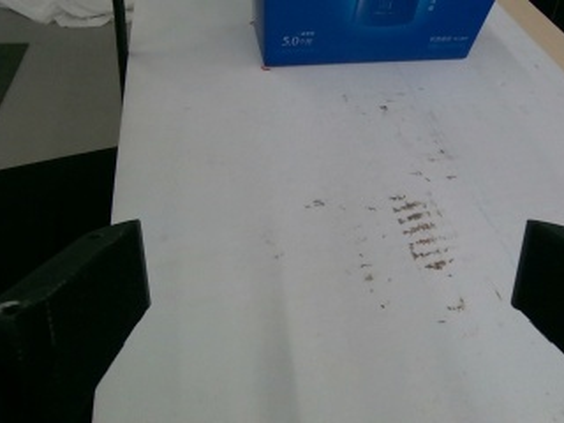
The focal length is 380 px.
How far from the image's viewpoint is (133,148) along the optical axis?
0.345 metres

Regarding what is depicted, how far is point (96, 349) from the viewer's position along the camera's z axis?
73 mm

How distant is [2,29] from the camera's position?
1564 millimetres

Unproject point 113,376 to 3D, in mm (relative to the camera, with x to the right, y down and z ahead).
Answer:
(-102, 100, 236)

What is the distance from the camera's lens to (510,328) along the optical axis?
0.259 meters

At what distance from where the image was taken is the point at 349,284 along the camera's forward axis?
27.5cm

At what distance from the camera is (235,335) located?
25.2 cm

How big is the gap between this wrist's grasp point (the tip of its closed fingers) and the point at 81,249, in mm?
63

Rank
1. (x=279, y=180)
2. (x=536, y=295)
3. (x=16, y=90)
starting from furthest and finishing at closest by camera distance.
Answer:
(x=16, y=90) > (x=279, y=180) > (x=536, y=295)

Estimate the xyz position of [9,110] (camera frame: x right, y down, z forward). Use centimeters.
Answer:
(-90.0, -33.6, 129.2)

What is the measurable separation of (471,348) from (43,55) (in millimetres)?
1734

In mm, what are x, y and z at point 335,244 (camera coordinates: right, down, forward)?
(42, 25, 295)

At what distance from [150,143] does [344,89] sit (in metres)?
0.206

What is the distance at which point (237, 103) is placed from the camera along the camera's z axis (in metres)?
0.386

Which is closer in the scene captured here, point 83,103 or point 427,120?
point 427,120

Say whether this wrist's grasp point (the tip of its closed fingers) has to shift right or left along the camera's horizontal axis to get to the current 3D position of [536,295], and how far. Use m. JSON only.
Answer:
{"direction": "right", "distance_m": 0.048}

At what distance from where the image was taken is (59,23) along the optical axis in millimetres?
1594

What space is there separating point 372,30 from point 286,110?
0.131m

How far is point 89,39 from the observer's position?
5.046 feet

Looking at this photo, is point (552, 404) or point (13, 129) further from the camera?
point (13, 129)

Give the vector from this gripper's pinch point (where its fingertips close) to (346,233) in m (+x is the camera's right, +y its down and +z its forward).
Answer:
(0.038, 0.011, 0.189)

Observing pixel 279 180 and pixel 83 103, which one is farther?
pixel 83 103

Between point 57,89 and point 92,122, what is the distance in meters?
0.234

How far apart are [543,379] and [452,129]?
0.767 feet

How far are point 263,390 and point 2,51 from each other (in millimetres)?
1772

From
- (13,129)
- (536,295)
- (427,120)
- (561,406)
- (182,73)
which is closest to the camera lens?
(536,295)

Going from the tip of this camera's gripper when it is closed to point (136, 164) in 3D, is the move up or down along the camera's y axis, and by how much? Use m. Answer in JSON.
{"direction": "up", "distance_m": 0.047}
